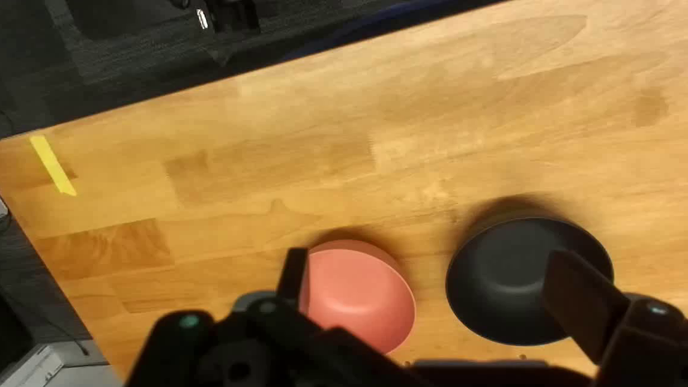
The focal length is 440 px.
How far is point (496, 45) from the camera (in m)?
0.435
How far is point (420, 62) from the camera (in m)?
0.455
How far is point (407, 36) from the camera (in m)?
0.446
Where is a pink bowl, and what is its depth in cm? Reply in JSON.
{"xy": [358, 297], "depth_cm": 60.4}
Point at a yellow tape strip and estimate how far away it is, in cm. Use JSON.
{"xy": [52, 165], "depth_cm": 60.1}
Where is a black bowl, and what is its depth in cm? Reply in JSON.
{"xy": [514, 282], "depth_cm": 54.9}
